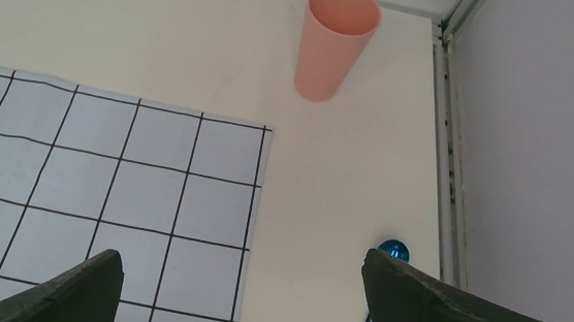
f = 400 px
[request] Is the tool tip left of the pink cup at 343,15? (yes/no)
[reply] yes
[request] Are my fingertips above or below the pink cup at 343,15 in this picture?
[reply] below
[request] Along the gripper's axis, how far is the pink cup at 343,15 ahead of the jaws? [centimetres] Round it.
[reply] 42 cm
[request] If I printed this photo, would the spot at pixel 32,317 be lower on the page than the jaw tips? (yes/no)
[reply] yes
